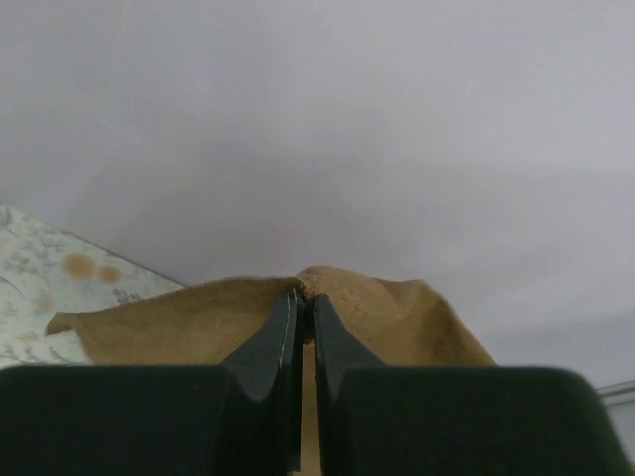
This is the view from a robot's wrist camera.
Checking pixel <321, 188> against pixel <200, 34>, the one with less depth is pixel <200, 34>.
In camera coordinates, pixel <349, 72> has a depth of thirty-seven centimetres.
From the viewpoint of this photo, pixel <497, 171> is forty-four centimetres away.
The camera's distance to pixel <332, 222> comes out to fifty-three centimetres.
The segment joining pixel <72, 213> and pixel <332, 222> has a length of thirty-four centimetres.
In camera coordinates, pixel <34, 24> has a depth of thirty-six centimetres.
The direct distance between pixel <200, 34> and pixel <321, 188> works out to twenty centimetres.
From the viewpoint of this photo, pixel <72, 213> is fifty-six centimetres away.
